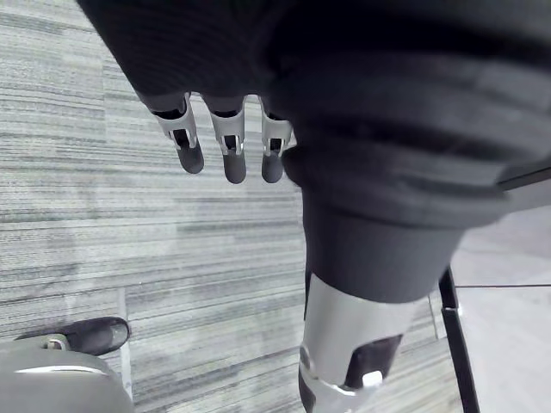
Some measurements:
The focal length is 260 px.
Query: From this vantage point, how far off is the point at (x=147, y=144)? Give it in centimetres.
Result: 60.2 centimetres or so.
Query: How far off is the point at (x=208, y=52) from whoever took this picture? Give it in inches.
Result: Estimated at 2.6 inches.
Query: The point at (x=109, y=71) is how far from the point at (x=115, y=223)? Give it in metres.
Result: It's about 0.351 metres.
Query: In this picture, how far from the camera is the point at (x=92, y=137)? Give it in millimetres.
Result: I'd estimate 559 millimetres.
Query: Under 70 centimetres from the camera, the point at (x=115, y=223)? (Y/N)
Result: Y
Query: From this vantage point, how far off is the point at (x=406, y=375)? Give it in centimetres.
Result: 85.9 centimetres or so.
